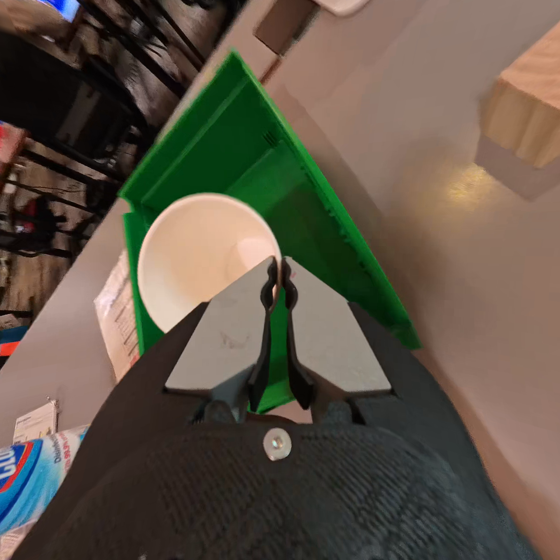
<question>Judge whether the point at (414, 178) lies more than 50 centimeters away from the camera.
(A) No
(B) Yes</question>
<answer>(A)</answer>
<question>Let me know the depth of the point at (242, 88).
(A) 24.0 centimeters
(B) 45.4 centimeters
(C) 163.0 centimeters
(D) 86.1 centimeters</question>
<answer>(A)</answer>
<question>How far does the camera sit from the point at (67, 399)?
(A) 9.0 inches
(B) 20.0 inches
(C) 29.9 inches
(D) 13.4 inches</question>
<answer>(B)</answer>
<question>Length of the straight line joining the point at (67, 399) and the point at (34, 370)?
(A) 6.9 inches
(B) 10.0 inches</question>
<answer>(B)</answer>
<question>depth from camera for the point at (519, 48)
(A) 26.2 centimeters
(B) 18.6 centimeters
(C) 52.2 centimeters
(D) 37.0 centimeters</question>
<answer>(B)</answer>
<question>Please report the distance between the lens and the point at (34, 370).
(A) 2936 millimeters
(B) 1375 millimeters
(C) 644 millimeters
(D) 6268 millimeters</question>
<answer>(C)</answer>
